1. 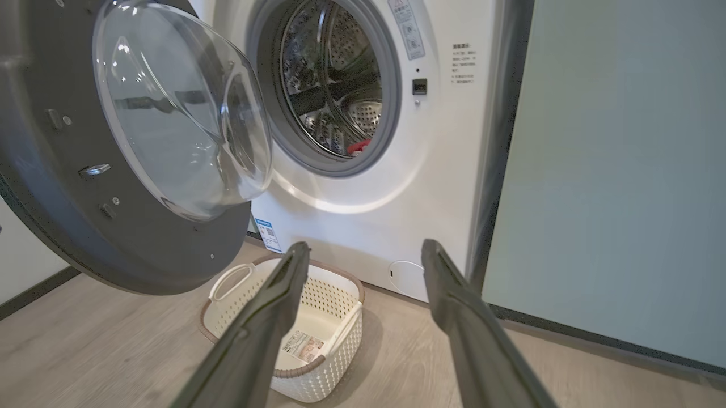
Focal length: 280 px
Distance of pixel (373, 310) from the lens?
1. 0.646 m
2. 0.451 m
1.
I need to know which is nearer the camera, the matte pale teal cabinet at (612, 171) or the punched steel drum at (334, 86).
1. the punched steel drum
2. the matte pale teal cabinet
2.
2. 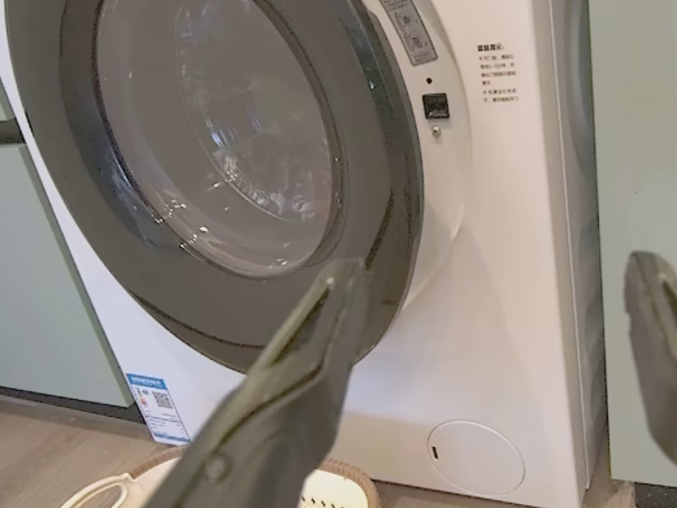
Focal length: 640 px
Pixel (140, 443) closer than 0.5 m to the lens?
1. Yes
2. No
2.
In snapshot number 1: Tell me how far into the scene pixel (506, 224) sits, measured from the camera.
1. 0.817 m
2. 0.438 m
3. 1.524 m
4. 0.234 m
2.
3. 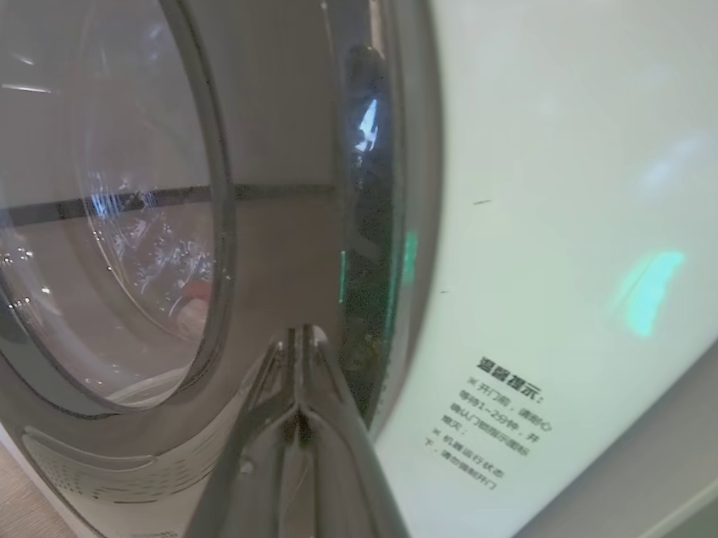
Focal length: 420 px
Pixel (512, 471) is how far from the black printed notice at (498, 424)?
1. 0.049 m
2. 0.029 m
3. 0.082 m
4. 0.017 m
4.
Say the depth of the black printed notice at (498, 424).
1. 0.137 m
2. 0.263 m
1.
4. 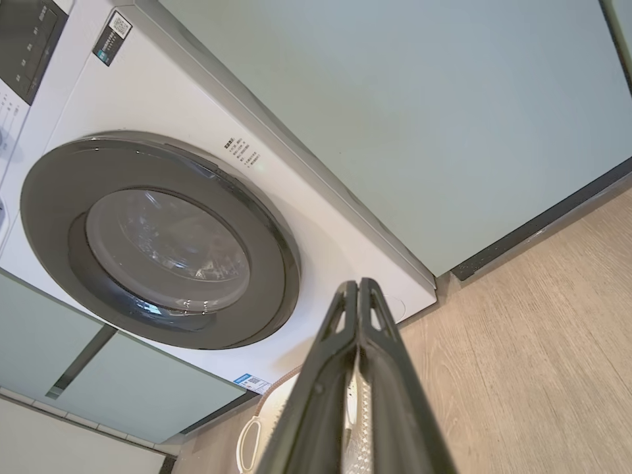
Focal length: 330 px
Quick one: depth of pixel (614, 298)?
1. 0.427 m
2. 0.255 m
1.
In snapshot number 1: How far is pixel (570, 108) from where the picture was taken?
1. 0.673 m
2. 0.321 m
2.
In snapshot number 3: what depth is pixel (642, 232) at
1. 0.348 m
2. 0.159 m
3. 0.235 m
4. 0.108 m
4.
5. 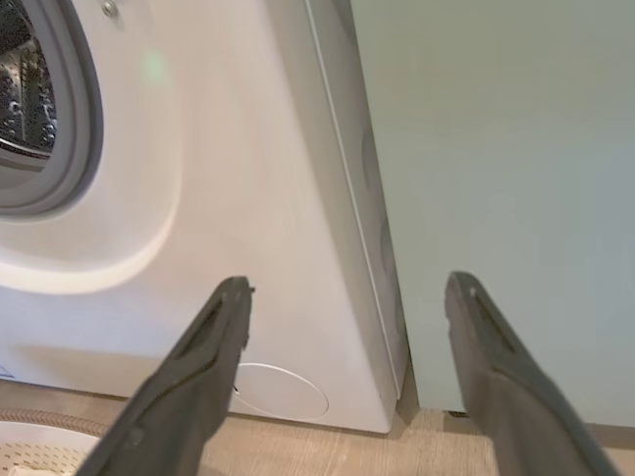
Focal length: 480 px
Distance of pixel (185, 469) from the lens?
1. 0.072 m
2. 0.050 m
1.
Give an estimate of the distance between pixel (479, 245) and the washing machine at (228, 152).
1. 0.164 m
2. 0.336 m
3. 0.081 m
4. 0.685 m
1.
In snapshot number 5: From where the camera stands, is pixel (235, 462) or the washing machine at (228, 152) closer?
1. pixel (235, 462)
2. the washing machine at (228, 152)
2.
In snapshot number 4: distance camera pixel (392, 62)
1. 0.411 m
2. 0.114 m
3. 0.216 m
1.
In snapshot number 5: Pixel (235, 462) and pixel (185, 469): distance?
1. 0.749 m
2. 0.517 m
2.
